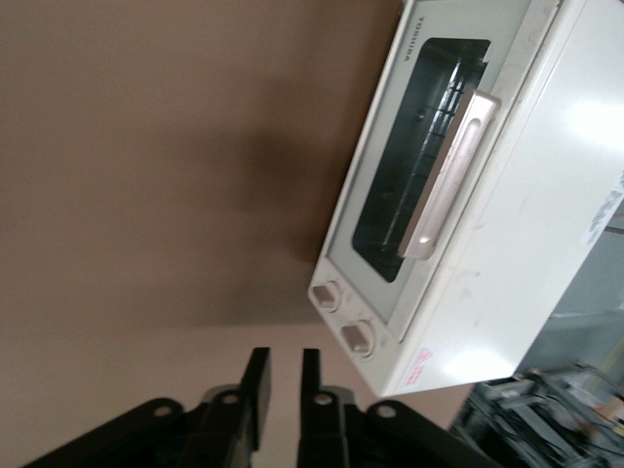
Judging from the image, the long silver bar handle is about 0.133 m long.
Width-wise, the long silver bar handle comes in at 0.025 m.
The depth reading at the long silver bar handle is 0.265 m.
